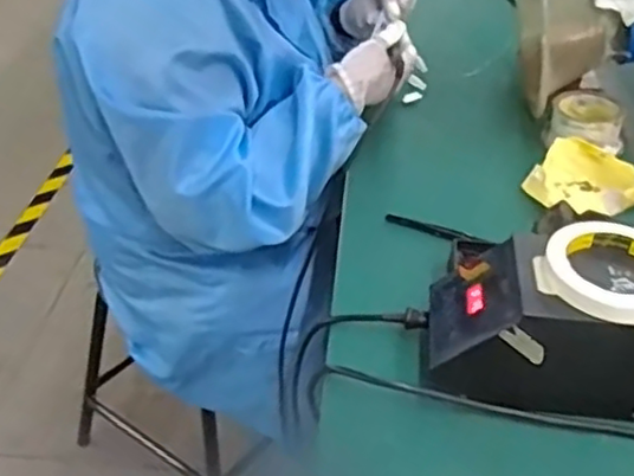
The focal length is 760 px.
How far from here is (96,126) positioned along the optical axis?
2.846 feet

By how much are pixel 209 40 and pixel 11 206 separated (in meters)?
1.55

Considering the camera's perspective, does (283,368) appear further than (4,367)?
No

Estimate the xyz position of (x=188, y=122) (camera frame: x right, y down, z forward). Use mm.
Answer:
(-133, -119, 796)

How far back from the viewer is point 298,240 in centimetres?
98.2

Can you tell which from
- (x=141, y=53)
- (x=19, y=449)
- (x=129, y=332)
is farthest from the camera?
(x=19, y=449)

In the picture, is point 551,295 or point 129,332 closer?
point 551,295

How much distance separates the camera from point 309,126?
0.83 meters

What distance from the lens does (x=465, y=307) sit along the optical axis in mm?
603

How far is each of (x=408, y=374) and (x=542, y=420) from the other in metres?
0.12

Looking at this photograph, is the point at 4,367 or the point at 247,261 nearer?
the point at 247,261

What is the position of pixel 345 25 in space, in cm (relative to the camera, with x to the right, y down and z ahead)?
(4.2, -31.0, 111.3)

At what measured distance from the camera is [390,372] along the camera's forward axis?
0.65 metres

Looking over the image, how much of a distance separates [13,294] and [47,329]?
0.561 feet

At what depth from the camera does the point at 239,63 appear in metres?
0.83

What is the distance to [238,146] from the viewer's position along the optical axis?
822mm

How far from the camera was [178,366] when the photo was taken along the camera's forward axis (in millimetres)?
1047

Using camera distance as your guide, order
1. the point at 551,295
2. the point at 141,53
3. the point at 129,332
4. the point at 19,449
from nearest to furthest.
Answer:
the point at 551,295, the point at 141,53, the point at 129,332, the point at 19,449

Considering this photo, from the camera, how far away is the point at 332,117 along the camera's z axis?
33.35 inches

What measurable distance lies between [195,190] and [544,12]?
1.460 ft

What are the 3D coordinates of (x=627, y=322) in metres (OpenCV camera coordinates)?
(0.221, 0.060, 0.534)

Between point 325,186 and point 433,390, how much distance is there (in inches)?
13.84

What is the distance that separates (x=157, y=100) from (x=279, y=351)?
37.0 centimetres
